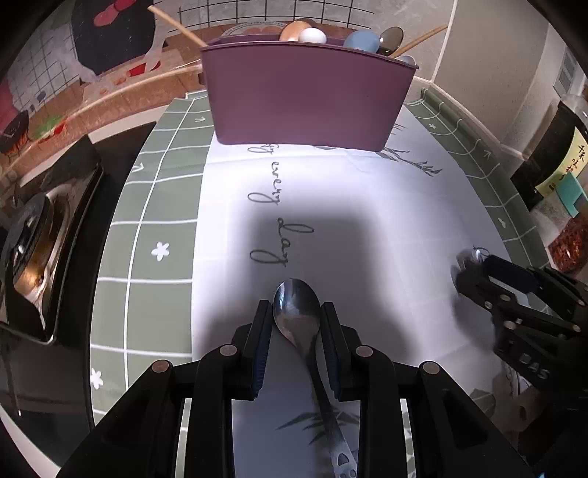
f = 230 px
Prompt: between pixel [397, 180] and pixel [272, 422] which is further from camera
Response: That would be pixel [397, 180].

Prompt: From this vantage point, how far off is pixel [395, 285] in inches?
Response: Pixel [395, 285] sits about 5.5 inches away.

Prompt: am i right that pixel [329, 271] is further from camera than pixel [242, 426]
Yes or no?
Response: yes

Prompt: how far is it pixel [329, 271] to pixel [344, 104]
I need it in inches.
Response: It's about 5.7 inches.

